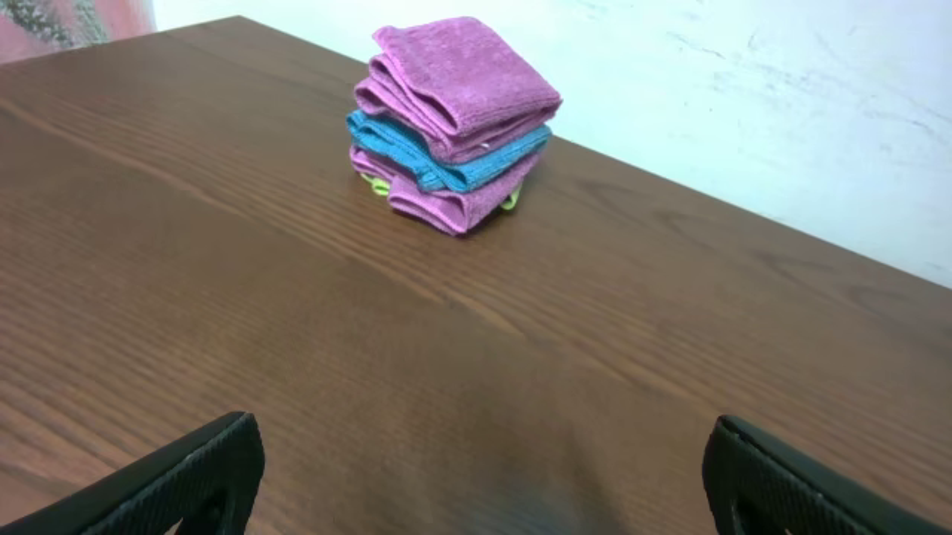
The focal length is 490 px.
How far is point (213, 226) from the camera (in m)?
0.340
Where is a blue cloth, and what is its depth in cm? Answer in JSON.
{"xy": [381, 135], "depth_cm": 36.4}
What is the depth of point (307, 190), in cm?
39.8
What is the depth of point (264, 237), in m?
0.345
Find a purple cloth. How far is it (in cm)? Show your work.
Position in the image: (454, 83)
Opposite edges: (374, 34), (523, 134)
Span in the image = √((523 - 374)² + (134 - 34)²) = 179 px
Real span ≈ 13.7 cm
Depth = focal length · real span / span in the image = 490 · 13.7 / 179 = 37.5 cm
